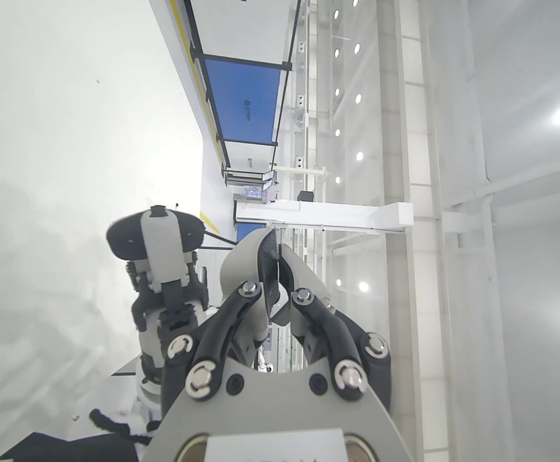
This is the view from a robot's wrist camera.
Tell me the distance from the viewpoint to pixel [468, 316].
A: 243 cm B: 408 cm C: 1156 cm D: 687 cm
=> A: 243 cm
What's the distance to pixel [108, 117] from the camera position?
A: 11 cm B: 5 cm C: 25 cm
=> C: 25 cm
How far does the camera sit from pixel [379, 21]?
A: 87 cm B: 342 cm C: 173 cm
=> B: 342 cm
I want to know how far pixel [373, 165] is from the camera.
A: 350 cm B: 570 cm C: 132 cm D: 214 cm
=> A: 350 cm
Which sits further from the lens, pixel [224, 94] or pixel [84, 152]?
A: pixel [84, 152] B: pixel [224, 94]
=> B: pixel [224, 94]
Pixel [451, 162] — depth?
A: 632 cm B: 289 cm
=> B: 289 cm
